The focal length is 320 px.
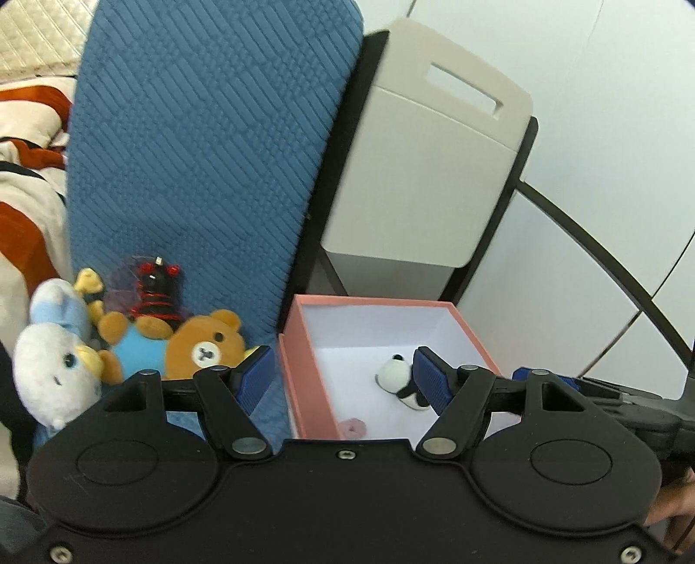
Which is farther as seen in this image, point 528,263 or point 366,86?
point 528,263

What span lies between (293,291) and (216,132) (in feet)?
0.87

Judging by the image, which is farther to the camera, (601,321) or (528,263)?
(528,263)

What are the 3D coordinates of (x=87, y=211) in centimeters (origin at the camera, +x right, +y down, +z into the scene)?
(-36.2, -9.4, 33.5)

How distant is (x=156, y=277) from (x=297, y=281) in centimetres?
22.0

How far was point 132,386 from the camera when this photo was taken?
0.256 ft

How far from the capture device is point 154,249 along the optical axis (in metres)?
0.41

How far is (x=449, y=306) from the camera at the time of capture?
62.8 cm

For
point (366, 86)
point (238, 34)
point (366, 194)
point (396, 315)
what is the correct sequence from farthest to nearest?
point (396, 315)
point (366, 194)
point (366, 86)
point (238, 34)

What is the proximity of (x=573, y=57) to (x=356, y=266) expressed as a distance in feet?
3.23

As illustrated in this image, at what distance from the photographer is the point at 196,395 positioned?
8.5 cm

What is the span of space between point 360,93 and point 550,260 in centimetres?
46.5

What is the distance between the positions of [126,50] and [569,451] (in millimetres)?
479

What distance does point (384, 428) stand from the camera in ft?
1.60

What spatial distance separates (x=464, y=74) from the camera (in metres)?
0.38

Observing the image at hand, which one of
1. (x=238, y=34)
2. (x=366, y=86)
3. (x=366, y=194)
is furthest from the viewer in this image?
(x=366, y=194)

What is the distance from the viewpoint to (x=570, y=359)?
0.49m

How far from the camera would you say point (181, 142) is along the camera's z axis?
0.34 meters

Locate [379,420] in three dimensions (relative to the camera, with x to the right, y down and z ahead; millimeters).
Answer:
(47, 227, 498)

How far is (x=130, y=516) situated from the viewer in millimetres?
34

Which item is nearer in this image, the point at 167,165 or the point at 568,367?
the point at 167,165

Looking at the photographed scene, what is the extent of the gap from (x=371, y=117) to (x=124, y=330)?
434 millimetres

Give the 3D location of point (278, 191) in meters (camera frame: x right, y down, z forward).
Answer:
(-0.095, -0.118, 0.415)
